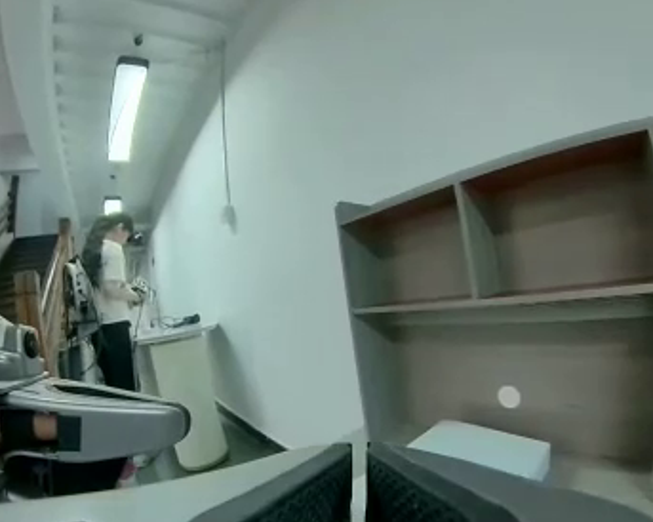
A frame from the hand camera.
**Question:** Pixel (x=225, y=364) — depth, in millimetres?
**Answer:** 1833

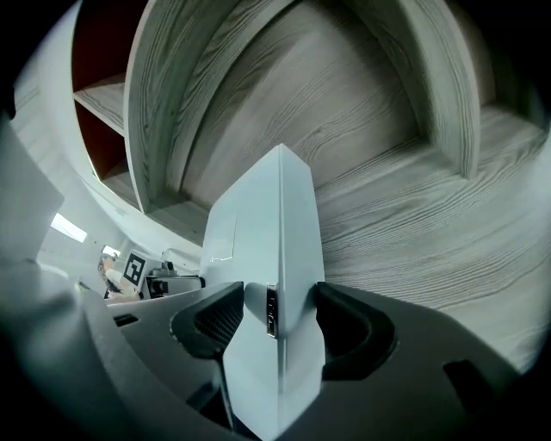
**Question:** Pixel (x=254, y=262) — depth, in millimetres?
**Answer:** 100

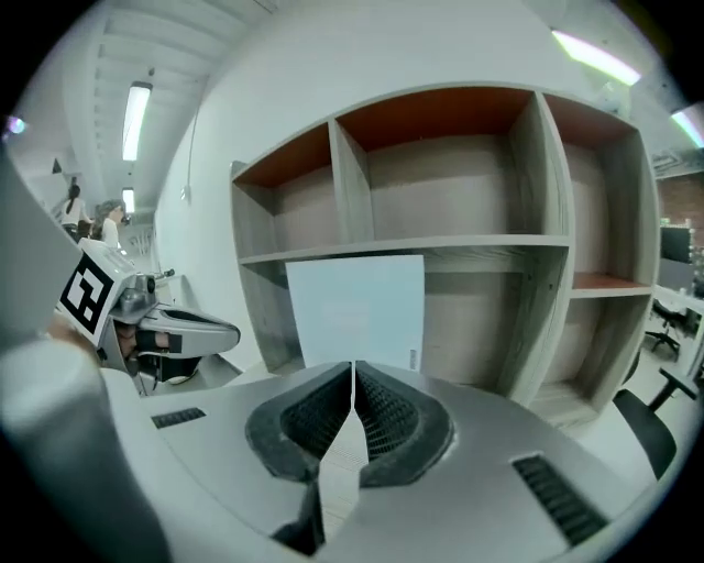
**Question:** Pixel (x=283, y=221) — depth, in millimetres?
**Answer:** 454

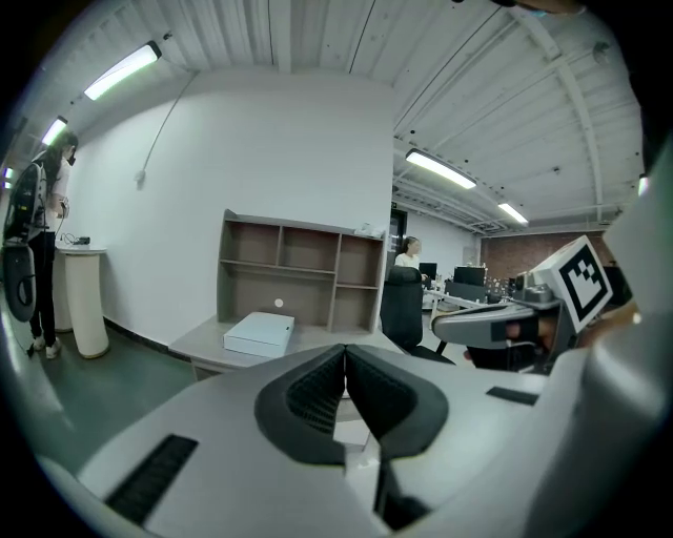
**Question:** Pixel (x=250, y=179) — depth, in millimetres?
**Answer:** 846

